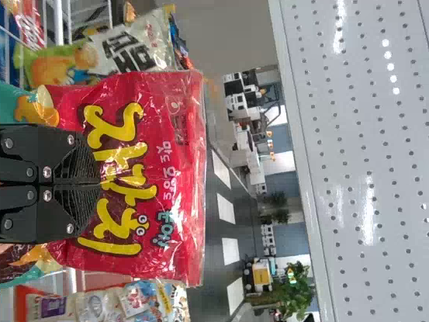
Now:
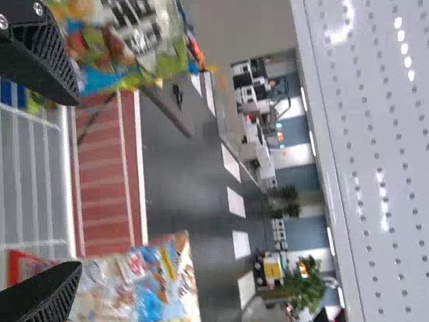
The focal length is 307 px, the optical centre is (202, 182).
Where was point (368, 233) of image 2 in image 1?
[345, 271]
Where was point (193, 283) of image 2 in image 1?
[187, 312]
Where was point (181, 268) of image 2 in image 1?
[176, 301]
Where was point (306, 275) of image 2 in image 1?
[294, 281]
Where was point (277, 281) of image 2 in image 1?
[265, 287]
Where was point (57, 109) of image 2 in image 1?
hidden
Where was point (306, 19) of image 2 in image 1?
[292, 74]
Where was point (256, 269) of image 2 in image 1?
[245, 276]
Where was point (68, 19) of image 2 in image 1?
[74, 69]
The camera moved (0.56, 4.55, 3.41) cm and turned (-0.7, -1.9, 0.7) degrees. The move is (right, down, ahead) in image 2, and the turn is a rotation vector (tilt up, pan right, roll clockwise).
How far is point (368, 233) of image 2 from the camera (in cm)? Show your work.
Same point in image 1: (345, 271)
Lens distortion: small
Corrected for the turn = (345, 271) rotated by (0.7, 1.9, -0.7) degrees = (358, 267)
Shift in y = 267 - 233 = 34 px
Pixels from centre = 267 - 182 = 85 px
Depth = (focal length · move down - pixels from centre · move ahead) / shift = (307 · 4.55 - 85 · 3.41) / 34 = (1396.85 - 289.85) / 34 = 1107 / 34 = 32.6 cm
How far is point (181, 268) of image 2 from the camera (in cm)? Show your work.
Same point in image 1: (176, 301)
Lens distortion: small
Corrected for the turn = (176, 301) rotated by (0.7, 1.9, -0.7) degrees = (188, 297)
Shift in y = 297 - 268 = 29 px
Pixels from centre = 297 - 182 = 115 px
Depth = (focal length · move down - pixels from centre · move ahead) / shift = (307 · 4.55 - 115 · 3.41) / 29 = (1396.85 - 392.15) / 29 = 1004.7 / 29 = 34.6 cm
